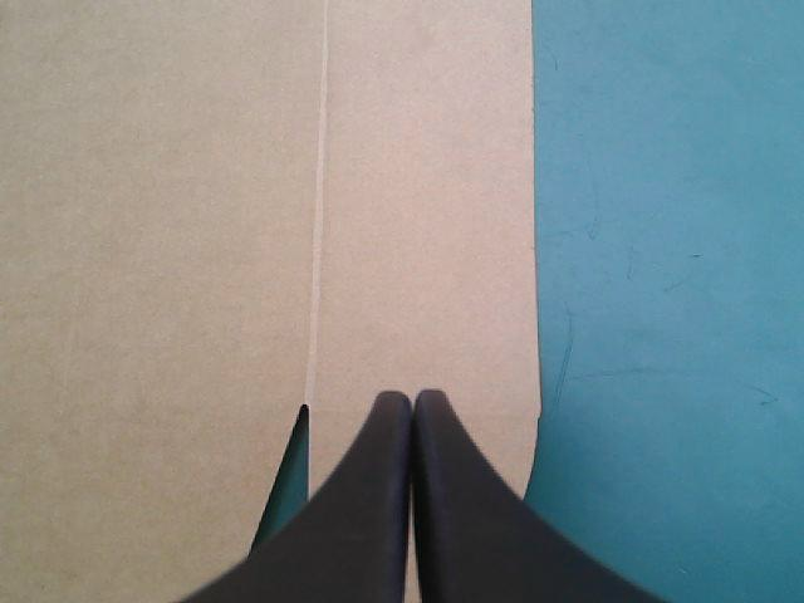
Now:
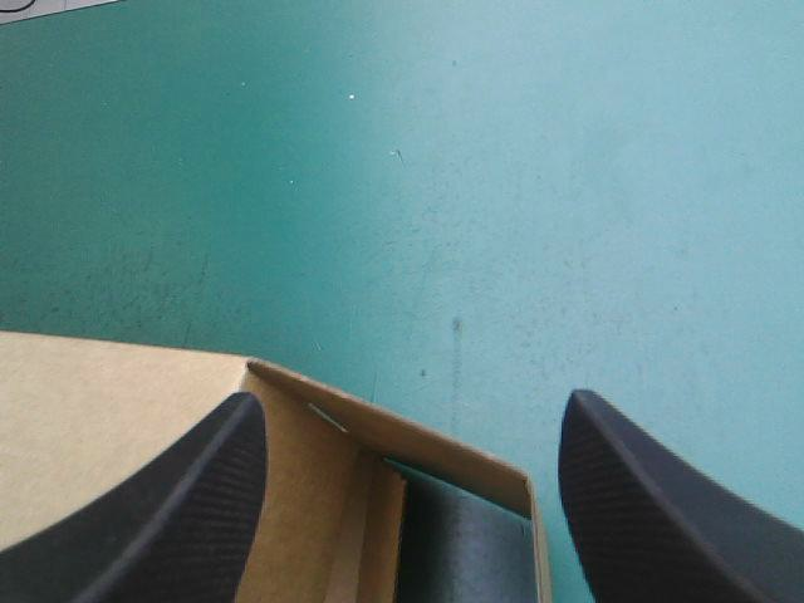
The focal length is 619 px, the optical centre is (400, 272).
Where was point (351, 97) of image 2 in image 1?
out of view
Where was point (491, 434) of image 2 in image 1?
out of view
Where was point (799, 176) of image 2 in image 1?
out of view
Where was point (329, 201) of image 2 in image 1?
out of view
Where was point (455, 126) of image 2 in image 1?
out of view
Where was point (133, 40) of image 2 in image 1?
out of view
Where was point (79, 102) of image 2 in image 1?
out of view
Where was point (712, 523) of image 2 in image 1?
on the gripper
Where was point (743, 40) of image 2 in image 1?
out of view
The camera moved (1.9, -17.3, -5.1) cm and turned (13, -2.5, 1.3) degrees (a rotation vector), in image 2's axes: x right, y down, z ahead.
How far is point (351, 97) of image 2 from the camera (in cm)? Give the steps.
Match in image 1: out of view, so can't triangulate
Depth by eye: about 50.0 cm
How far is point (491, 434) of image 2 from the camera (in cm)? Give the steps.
Match in image 1: out of view, so can't triangulate
Depth by eye: about 37.2 cm
